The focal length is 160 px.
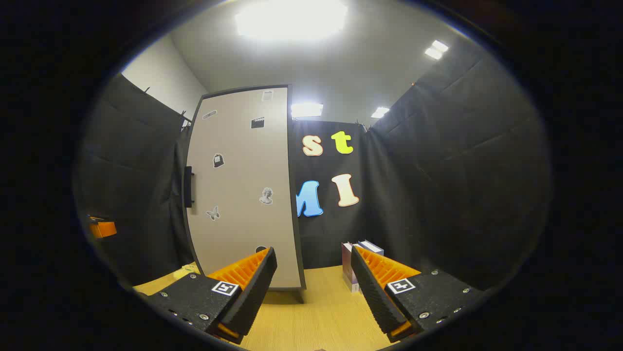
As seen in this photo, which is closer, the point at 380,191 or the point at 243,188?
the point at 243,188

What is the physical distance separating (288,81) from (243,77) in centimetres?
84.6

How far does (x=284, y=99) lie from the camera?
0.481m

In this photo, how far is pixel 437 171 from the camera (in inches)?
21.08

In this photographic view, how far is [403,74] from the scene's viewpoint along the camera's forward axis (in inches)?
65.95

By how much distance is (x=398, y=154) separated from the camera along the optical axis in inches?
31.50

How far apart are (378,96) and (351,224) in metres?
2.658

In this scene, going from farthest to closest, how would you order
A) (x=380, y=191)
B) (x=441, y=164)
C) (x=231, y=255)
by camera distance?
(x=380, y=191)
(x=441, y=164)
(x=231, y=255)

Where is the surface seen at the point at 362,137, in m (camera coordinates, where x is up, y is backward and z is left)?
(0.392, -1.219, -0.421)

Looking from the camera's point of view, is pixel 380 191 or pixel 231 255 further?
pixel 380 191

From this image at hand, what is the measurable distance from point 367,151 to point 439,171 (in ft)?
2.214

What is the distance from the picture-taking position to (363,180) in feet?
4.031

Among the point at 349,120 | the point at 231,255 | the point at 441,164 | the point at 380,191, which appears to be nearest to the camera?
the point at 231,255

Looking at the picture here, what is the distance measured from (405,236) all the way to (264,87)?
3.566ft

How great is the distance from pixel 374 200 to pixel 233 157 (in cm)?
97.0

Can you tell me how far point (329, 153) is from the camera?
4.845 feet

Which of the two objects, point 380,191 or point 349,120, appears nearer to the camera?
point 380,191

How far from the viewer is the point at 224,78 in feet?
6.321

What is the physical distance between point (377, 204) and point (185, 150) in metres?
1.143

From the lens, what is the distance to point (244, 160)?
43.5cm

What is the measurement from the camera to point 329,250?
3.798 feet

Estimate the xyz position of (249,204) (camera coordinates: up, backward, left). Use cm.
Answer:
(-8.5, -41.7, 18.3)

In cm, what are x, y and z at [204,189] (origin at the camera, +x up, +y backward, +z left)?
(-3.9, -40.5, 34.1)
